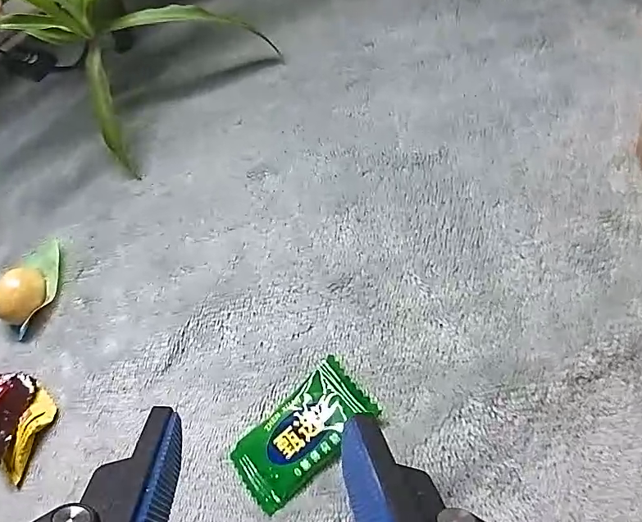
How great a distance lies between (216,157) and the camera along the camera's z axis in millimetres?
203

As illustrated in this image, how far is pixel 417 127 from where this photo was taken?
0.573 feet

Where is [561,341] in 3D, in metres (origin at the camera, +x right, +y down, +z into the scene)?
(0.069, 0.022, 0.132)

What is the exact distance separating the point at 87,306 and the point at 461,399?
0.155 metres

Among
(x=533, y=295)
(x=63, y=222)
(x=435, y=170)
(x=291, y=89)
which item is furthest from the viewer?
(x=63, y=222)

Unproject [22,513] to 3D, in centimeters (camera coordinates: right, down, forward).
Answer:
(-12.7, 10.9, 17.1)

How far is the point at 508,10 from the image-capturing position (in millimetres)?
181

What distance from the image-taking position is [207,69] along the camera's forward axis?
0.227 m

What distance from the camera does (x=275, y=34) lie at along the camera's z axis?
0.220 metres

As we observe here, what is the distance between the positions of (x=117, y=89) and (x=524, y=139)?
208 mm

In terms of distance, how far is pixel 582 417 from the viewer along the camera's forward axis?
0.399ft

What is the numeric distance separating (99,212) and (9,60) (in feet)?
0.734

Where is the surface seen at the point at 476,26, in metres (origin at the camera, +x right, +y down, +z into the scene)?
(0.065, -0.095, 0.183)

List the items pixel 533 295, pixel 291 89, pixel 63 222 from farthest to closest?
pixel 63 222 > pixel 291 89 > pixel 533 295

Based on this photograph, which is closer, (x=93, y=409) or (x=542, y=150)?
(x=542, y=150)

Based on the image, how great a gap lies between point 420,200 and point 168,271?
98 mm

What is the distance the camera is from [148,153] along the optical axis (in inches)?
8.65

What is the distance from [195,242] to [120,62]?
146 mm

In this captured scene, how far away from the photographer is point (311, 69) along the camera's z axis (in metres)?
0.204

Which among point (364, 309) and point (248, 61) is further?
point (248, 61)

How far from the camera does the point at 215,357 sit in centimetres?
16.8
